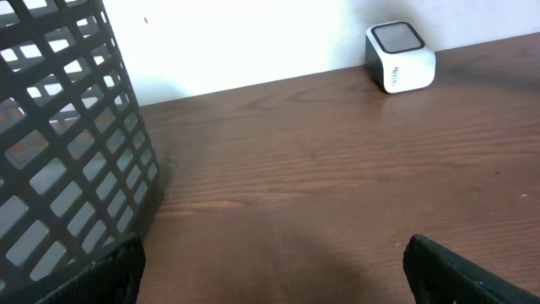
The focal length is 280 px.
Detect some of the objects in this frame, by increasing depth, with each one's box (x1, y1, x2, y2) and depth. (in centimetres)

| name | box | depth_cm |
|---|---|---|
| gray plastic basket | [0, 0, 160, 295] | 20.5 |
| white and black cube device | [365, 21, 436, 94] | 43.4 |

